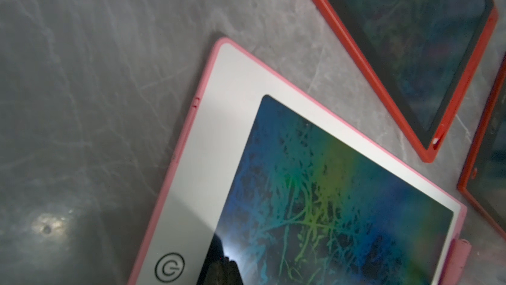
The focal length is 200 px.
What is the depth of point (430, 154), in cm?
15.2
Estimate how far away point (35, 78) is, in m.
0.07
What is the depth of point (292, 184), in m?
0.10
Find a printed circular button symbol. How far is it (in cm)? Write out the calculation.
Pixel: (169, 269)
Edges: (160, 258), (178, 276)
Apparent span = √((178 − 160)² + (276 − 258)²) = 25 px
True span ≈ 1.1 cm
Depth = focal length × true span ÷ apparent span = 200 × 1.1 ÷ 25 = 8.8 cm
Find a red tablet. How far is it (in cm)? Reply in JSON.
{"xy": [413, 25], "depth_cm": 12.7}
